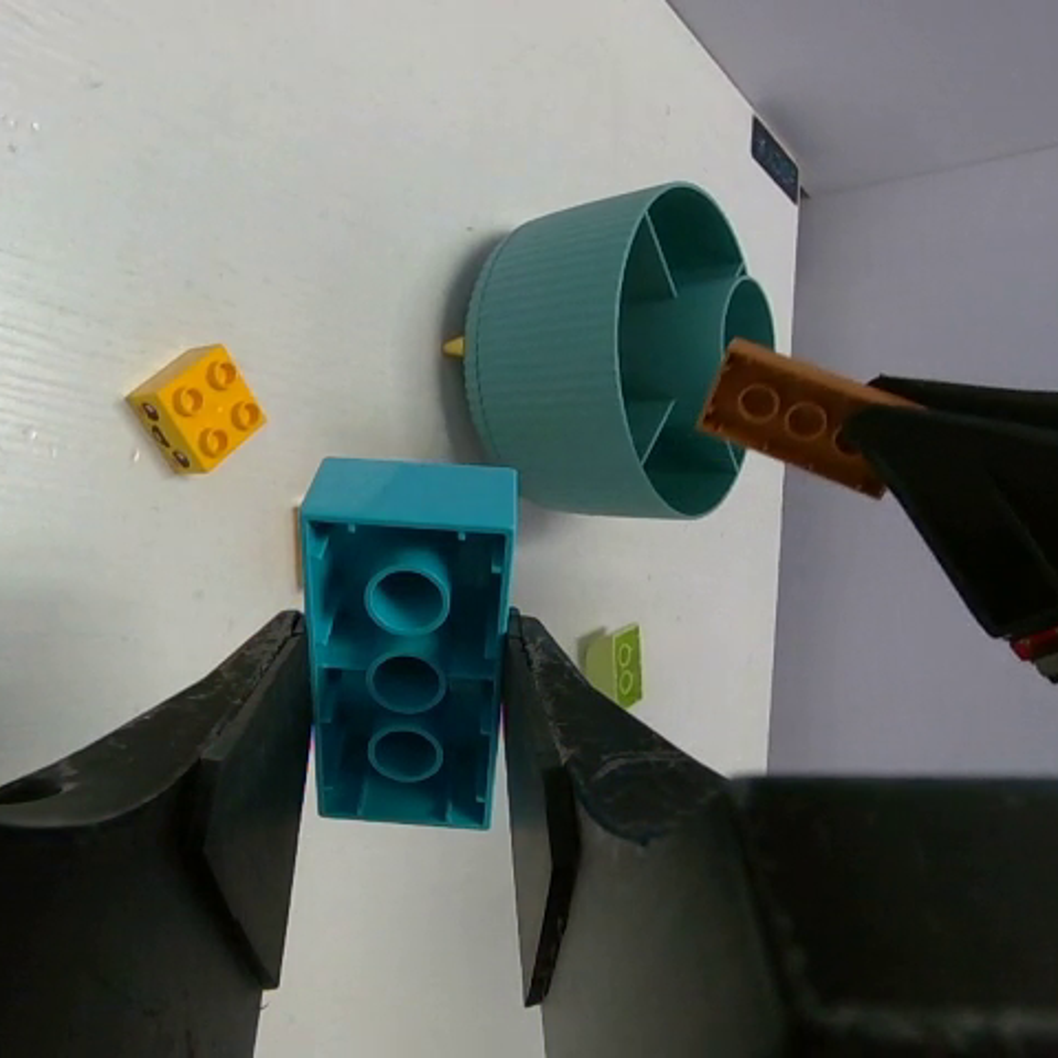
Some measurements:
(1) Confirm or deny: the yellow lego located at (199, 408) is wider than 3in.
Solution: no
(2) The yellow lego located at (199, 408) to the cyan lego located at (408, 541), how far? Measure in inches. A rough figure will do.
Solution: 7in
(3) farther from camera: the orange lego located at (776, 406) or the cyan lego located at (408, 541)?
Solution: the orange lego
